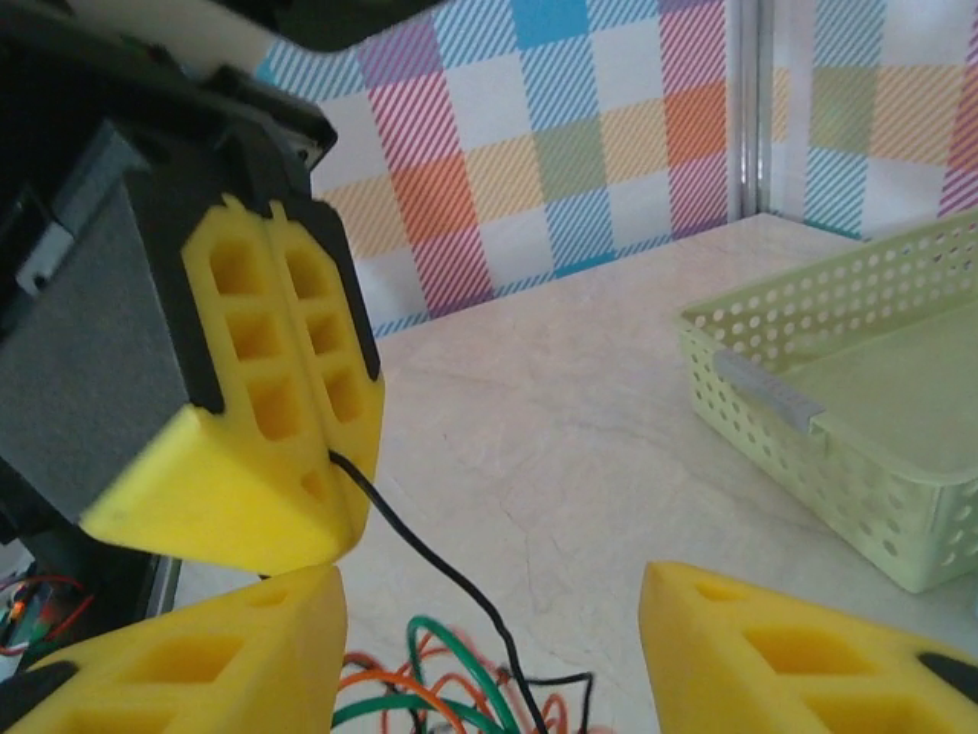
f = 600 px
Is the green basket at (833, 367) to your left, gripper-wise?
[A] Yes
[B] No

[B] No

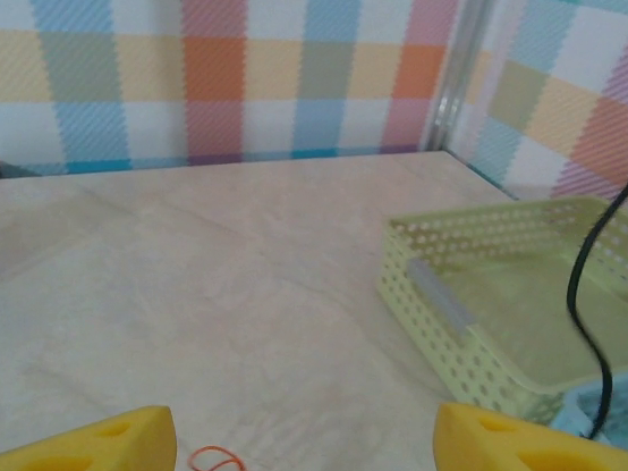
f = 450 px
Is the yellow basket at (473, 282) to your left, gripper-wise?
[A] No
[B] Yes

[A] No

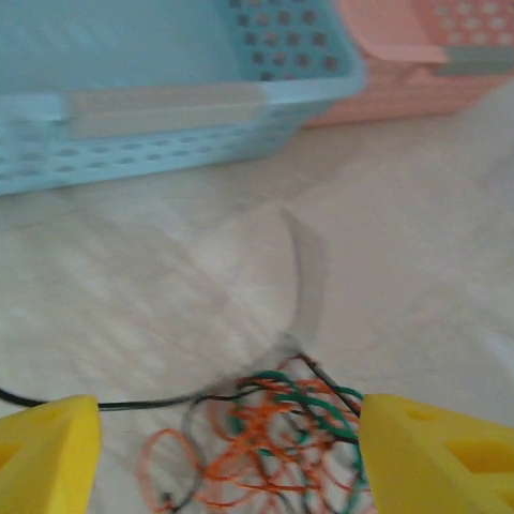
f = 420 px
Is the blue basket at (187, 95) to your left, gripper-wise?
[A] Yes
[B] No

[A] Yes

